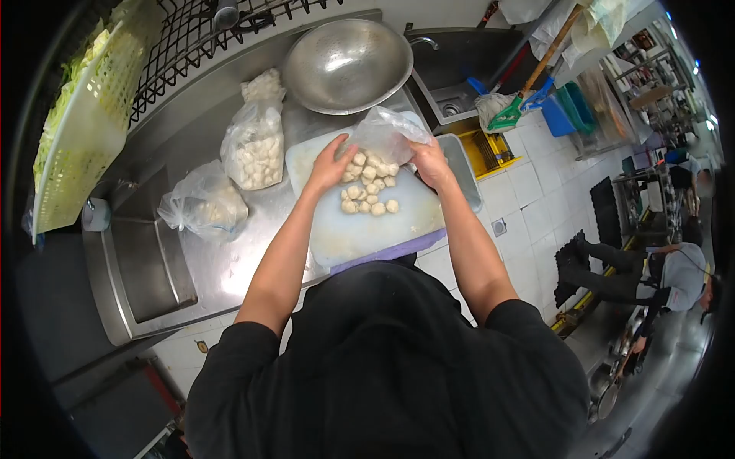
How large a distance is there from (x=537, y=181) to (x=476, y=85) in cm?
97.7

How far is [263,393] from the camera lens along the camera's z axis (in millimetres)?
163

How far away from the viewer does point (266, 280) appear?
361 mm

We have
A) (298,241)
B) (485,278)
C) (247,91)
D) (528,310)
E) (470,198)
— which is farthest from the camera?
(470,198)

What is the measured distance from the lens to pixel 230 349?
8.86 inches

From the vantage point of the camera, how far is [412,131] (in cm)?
40.6

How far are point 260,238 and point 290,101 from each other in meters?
0.418

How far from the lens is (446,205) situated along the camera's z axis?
456 mm

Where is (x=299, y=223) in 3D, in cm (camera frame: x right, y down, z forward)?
(-13.7, 0.4, 43.5)

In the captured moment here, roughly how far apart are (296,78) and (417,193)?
46.1 centimetres

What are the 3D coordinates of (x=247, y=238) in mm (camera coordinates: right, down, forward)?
(-358, 50, 614)

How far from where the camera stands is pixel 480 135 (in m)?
1.117

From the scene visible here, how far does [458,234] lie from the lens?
42.2 centimetres

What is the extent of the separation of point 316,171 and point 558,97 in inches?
81.83

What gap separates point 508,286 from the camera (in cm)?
33.0

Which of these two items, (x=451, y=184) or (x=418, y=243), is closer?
(x=451, y=184)

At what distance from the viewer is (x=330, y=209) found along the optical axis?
23.37 inches

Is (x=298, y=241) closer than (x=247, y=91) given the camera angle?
Yes

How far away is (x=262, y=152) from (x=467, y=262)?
1.714 feet

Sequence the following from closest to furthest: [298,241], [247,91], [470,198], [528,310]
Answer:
[528,310] < [298,241] < [247,91] < [470,198]

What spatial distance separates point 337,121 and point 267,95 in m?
0.236

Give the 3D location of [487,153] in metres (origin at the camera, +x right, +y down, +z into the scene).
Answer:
(0.639, -0.374, 1.151)
